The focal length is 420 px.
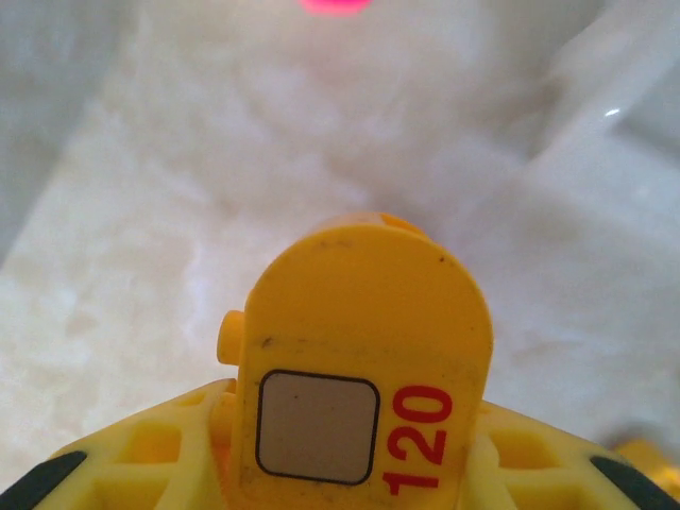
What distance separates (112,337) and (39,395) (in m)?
0.04

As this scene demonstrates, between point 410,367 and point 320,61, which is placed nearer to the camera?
point 410,367

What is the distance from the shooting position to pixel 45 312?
6.89 inches

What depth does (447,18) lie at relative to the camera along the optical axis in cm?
17.8

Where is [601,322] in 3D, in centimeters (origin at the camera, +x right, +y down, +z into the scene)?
(12.0, 2.9, 18.5)

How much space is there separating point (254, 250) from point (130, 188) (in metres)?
0.06

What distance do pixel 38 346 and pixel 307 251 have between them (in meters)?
0.17

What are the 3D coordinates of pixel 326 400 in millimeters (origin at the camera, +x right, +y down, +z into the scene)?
(-1, 24, 69)

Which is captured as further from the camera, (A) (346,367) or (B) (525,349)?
(B) (525,349)

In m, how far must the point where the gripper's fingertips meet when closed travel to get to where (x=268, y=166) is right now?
0.11

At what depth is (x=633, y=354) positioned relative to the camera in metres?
0.19

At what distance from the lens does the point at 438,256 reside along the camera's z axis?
0.07 meters

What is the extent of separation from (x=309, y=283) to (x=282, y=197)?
0.12 m

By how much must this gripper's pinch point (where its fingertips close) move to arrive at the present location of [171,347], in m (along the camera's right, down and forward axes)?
(-0.070, 0.004, 0.084)

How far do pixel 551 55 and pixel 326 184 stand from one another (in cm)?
11.3

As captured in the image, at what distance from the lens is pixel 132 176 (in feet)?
0.57

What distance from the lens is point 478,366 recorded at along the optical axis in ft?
0.23

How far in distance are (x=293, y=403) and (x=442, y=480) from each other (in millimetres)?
28

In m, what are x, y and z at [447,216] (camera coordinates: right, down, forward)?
(0.050, -0.018, 0.181)

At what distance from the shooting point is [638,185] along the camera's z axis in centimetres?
18.3

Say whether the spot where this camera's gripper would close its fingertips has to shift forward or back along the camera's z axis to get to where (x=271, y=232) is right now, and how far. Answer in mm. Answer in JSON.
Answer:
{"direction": "forward", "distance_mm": 84}

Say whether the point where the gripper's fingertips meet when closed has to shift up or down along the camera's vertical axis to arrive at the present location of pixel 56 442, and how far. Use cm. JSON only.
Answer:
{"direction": "down", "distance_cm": 4.4}

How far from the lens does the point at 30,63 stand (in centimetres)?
17.2

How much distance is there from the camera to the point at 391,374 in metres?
0.07

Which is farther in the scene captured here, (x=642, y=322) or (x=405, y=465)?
(x=642, y=322)
